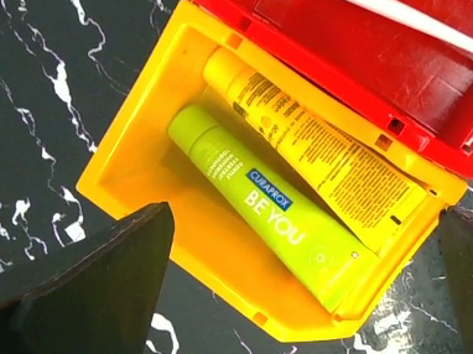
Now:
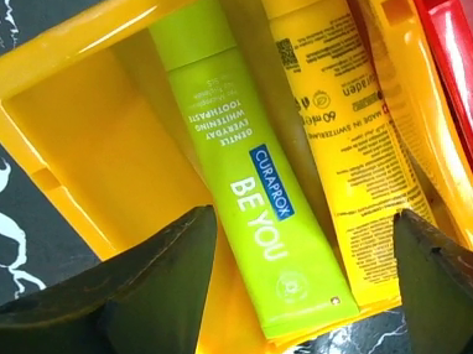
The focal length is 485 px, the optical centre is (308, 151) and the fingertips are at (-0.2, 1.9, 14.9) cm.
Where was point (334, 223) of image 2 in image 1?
[320, 195]
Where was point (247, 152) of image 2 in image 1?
[244, 176]
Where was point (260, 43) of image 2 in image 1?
[229, 116]
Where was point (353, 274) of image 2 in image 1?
[354, 226]
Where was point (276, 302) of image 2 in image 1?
[317, 275]
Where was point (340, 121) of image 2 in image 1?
[282, 128]
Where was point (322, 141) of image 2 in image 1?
[280, 145]
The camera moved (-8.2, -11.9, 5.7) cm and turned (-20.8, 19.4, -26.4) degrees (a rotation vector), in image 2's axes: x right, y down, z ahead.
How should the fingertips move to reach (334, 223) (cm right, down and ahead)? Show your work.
Match in image 1: (320, 195)
Lens distortion: small
With the camera's turn undone = (320, 195) rotated by (20.8, -19.4, 26.4) degrees = (172, -22)
Disparity in y = -22 - 223 = -245 px
Pixels from centre = -22 - 151 = -173 px
Depth = (focal length · move down - pixels from centre · move ahead) / disparity = (485 · (-11.9) - (-173) · 5.7) / (-245) = (-5771.5 - (-986.1)) / (-245) = -4785.4 / (-245) = 19.5 cm
Right of the camera = (x - centre x) · depth / focal length = (334 - 308) · 19.5 / 485 = 1.0 cm
Down from the camera = (y - centre y) · depth / focal length = (223 - 151) · 19.5 / 485 = 2.9 cm
From the fingertips = (right, down, depth) - fingertips = (1.0, 2.9, 19.5) - (-0.2, 1.9, 14.9) = (1.2, 1.0, 4.6) cm
Between the fingers? no
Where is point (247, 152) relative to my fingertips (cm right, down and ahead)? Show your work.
Match in image 1: (244, 176)
Lens distortion: small
With the camera's turn undone = (244, 176) rotated by (20.8, -19.4, 26.4) degrees = (96, -89)
Disparity in y = -89 - 152 = -241 px
Pixels from centre = -89 - 151 = -240 px
Depth = (focal length · move down - pixels from centre · move ahead) / disparity = (485 · (-11.9) - (-240) · 5.7) / (-241) = (-5771.5 - (-1368)) / (-241) = -4403.5 / (-241) = 18.3 cm
Right of the camera = (x - centre x) · depth / focal length = (247 - 308) · 18.3 / 485 = -2.3 cm
Down from the camera = (y - centre y) · depth / focal length = (152 - 151) · 18.3 / 485 = 0.0 cm
From the fingertips = (right, down, depth) - fingertips = (-2.3, 0.0, 18.3) - (-0.2, 1.9, 14.9) = (-2.1, -1.9, 3.4) cm
Between the fingers? no
